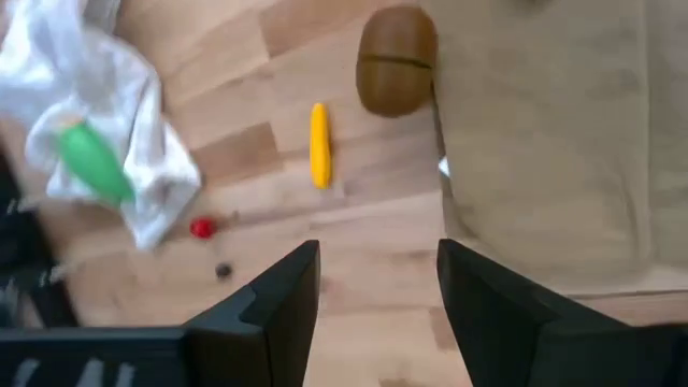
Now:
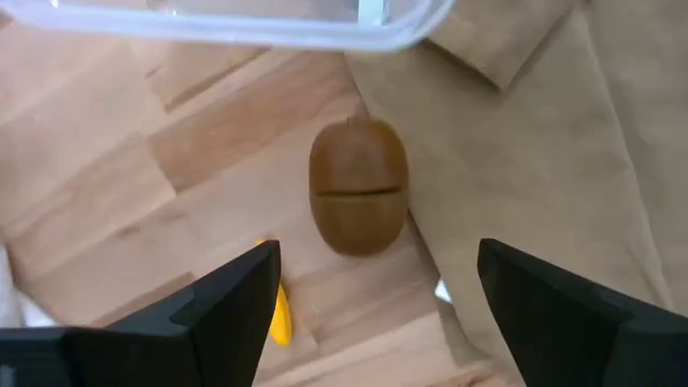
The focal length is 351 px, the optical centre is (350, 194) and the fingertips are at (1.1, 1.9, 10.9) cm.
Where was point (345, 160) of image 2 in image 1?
[386, 31]
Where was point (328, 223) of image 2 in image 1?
[365, 84]
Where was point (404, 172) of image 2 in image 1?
[431, 53]
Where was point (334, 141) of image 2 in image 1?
[383, 17]
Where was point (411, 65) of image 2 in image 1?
out of view
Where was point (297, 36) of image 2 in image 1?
out of view
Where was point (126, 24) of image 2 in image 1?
out of view
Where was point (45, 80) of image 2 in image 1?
out of view
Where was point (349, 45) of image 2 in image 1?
out of view
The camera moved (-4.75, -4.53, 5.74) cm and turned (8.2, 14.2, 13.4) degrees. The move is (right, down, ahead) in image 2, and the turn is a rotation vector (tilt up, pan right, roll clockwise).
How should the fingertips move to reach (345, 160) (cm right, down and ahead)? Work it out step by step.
Same point in image 1: (386, 31)
Lens distortion: small
With the camera's turn undone = (386, 31) rotated by (-8.2, -14.2, -13.4) degrees = (268, 92)
Parallax in x = 268 − 345 = -77 px
Pixels from centre = 268 − 350 = -82 px
Depth = (focal length × move right − pixels from centre × move ahead) ÷ parallax = (351 × (-4.75) − (-82) × 5.74) ÷ (-77) = (-1667.25 − (-470.68)) ÷ (-77) = -1196.57 ÷ (-77) = 15.5 cm
Right of the camera = (x − centre x) × depth ÷ focal length = (345 − 350) × 15.5 ÷ 351 = -0.2 cm
Down from the camera = (y − centre y) × depth ÷ focal length = (160 − 194) × 15.5 ÷ 351 = -1.5 cm
Offset = (right, down, depth) − fingertips = (-0.2, -1.5, 15.5) − (1.1, 1.9, 10.9) = (-1.3, -3.4, 4.6) cm
Between the fingers? no
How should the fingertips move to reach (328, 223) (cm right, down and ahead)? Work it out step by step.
Same point in image 1: (365, 84)
Lens distortion: small
With the camera's turn undone = (365, 84) rotated by (-8.2, -14.2, -13.4) degrees = (258, 144)
Parallax in y = 144 − 223 = -79 px
Pixels from centre = 144 − 194 = -50 px
Depth = (focal length × move down − pixels from centre × move ahead) ÷ parallax = (351 × (-4.53) − (-50) × 5.74) ÷ (-79) = (-1590.03 − (-287)) ÷ (-79) = -1303.03 ÷ (-79) = 16.5 cm
Right of the camera = (x − centre x) × depth ÷ focal length = (328 − 350) × 16.5 ÷ 351 = -1.0 cm
Down from the camera = (y − centre y) × depth ÷ focal length = (223 − 194) × 16.5 ÷ 351 = 1.4 cm
Offset = (right, down, depth) − fingertips = (-1.0, 1.4, 16.5) − (1.1, 1.9, 10.9) = (-2.1, -0.5, 5.6) cm
Between the fingers? no
